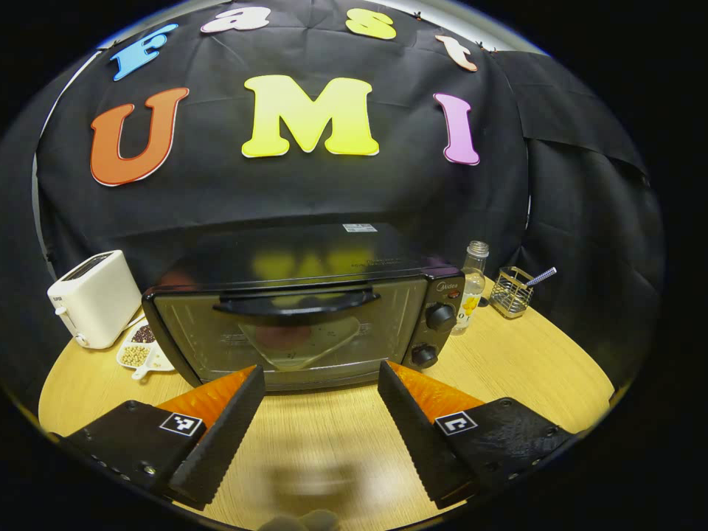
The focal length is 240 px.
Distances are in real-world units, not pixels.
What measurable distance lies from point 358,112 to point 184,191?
1.531 ft

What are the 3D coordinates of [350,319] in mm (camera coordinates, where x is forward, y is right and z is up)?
(215, -2, -57)

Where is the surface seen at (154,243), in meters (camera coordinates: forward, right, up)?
(0.406, -0.465, 0.064)

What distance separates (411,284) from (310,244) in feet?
0.45

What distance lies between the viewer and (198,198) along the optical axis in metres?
0.42

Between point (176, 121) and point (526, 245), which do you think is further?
point (526, 245)

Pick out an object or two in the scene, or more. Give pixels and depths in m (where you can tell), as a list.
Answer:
- bottle (473, 287): 0.337 m
- oven (305, 317): 0.180 m
- wire holder (511, 291)
- toaster (94, 298)
- snack dish (142, 354): 0.241 m

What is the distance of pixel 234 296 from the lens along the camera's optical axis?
6.74 inches

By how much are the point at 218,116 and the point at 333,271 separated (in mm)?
509

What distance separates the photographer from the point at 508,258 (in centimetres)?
81.6

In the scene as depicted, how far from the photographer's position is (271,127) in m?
0.42

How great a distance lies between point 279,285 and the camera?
0.592 feet

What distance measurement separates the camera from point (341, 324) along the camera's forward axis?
21.6cm

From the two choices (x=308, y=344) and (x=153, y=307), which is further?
(x=308, y=344)

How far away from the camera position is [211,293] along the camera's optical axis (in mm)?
165

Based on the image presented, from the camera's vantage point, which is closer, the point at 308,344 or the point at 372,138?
the point at 308,344

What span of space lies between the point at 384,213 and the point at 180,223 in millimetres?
498

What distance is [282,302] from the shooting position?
177 millimetres
